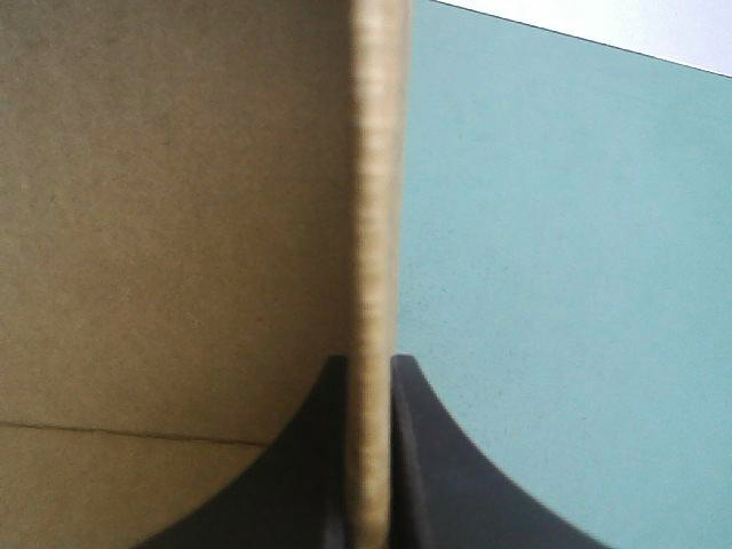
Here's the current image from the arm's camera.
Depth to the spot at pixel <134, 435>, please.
Approx. 6.9 inches
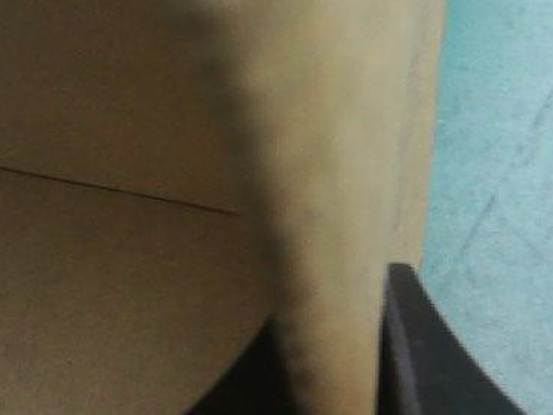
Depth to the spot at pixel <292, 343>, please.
Approx. 3.7 inches
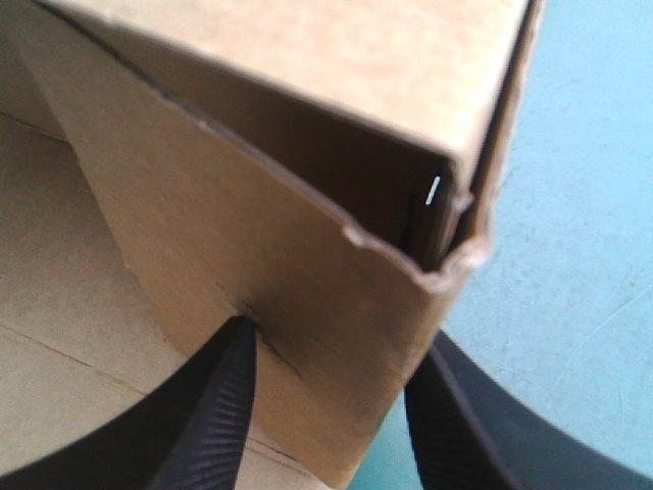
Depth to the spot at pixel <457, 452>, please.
Approx. 3.2 inches
